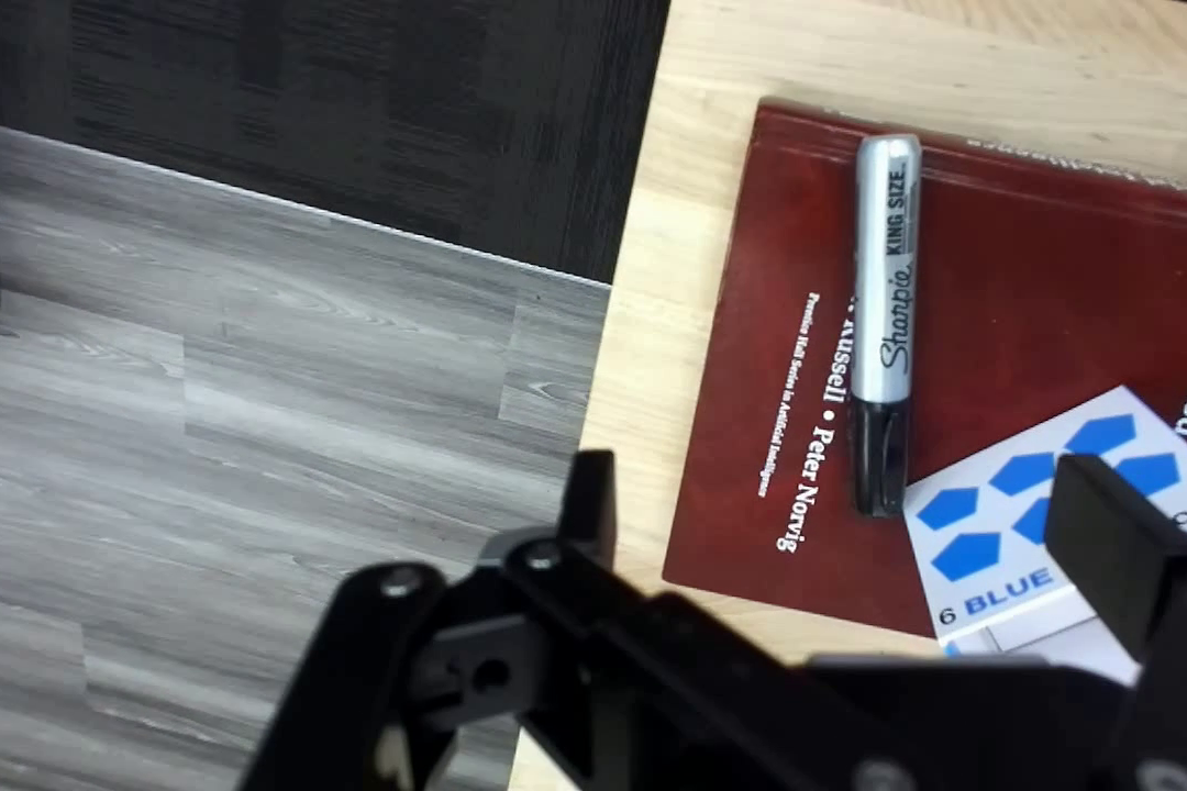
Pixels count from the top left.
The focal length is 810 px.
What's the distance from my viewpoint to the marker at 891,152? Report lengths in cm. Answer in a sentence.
Seen from the camera, the marker at 891,152 lies at a depth of 25.6 cm.
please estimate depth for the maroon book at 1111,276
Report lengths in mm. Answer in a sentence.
The distance between the lens and the maroon book at 1111,276 is 282 mm.
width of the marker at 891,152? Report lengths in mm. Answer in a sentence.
The width of the marker at 891,152 is 20 mm.
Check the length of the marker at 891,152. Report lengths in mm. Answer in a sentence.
End to end, the marker at 891,152 spans about 137 mm.
